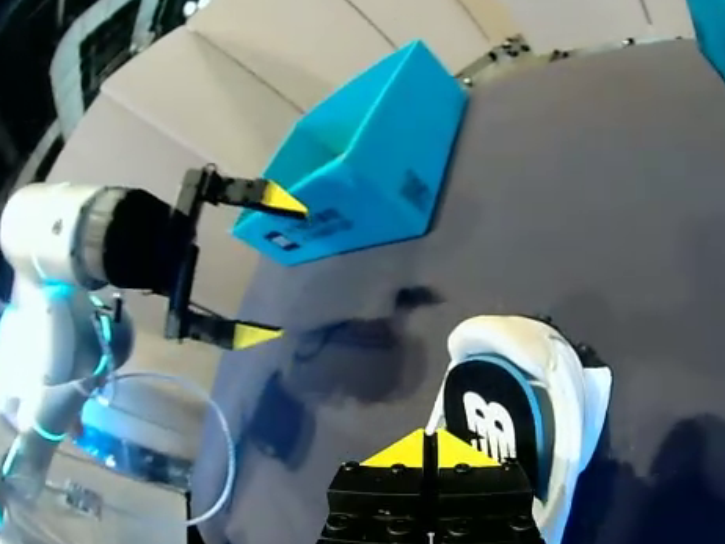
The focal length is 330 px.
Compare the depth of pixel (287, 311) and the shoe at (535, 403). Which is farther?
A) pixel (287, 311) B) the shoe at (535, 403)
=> A
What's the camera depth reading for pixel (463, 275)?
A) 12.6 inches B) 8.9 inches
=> A
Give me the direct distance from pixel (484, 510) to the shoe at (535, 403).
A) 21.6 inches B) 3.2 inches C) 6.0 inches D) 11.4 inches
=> B
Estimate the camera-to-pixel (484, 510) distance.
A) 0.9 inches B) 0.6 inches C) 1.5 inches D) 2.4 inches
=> D
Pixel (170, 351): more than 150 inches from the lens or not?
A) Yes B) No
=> B
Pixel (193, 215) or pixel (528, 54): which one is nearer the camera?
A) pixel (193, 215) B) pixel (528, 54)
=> A
